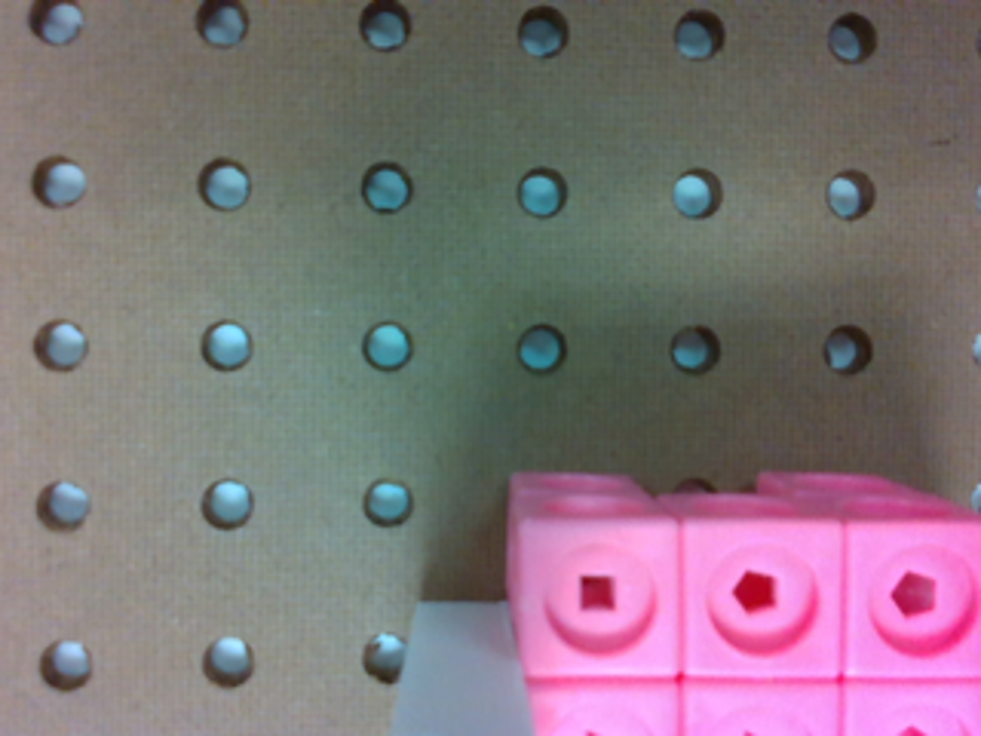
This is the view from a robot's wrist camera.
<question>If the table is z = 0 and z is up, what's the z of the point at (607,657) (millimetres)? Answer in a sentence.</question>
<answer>It's 38 mm up.</answer>
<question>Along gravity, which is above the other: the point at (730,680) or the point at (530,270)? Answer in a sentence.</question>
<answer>It's the point at (730,680).</answer>
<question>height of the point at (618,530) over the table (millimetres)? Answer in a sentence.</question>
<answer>It's 37 mm up.</answer>
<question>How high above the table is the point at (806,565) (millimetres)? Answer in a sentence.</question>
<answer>Its height is 38 mm.</answer>
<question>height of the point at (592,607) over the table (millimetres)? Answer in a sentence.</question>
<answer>Its height is 36 mm.</answer>
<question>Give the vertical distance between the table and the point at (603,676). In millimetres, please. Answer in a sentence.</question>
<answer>Its height is 38 mm.</answer>
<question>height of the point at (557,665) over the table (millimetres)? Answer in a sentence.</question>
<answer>It's 38 mm up.</answer>
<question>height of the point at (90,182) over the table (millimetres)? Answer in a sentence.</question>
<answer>It's 0 mm up.</answer>
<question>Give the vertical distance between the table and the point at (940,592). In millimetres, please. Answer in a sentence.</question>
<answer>Its height is 38 mm.</answer>
